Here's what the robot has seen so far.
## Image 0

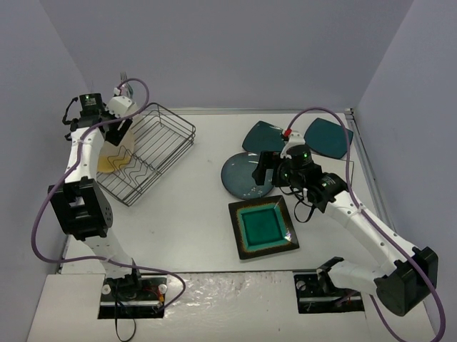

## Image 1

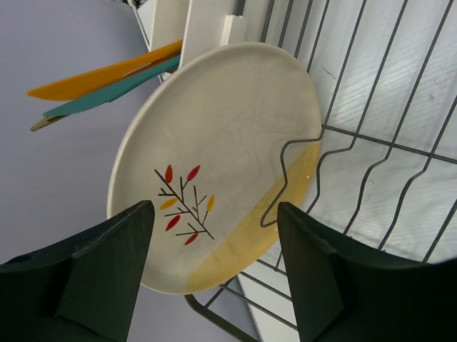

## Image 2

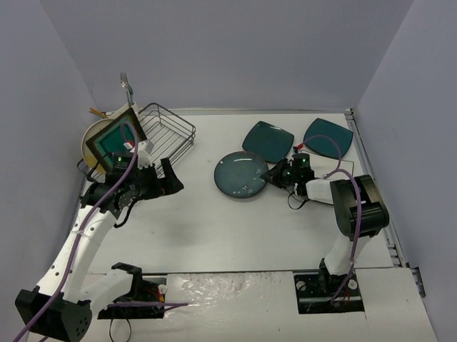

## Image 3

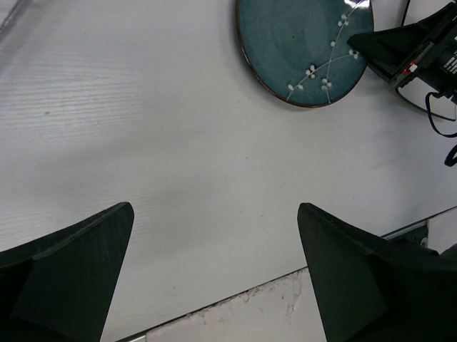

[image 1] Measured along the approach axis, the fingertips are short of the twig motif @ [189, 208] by 1.2 inches.
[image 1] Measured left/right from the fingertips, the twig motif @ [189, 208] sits 0.8 inches to the left.
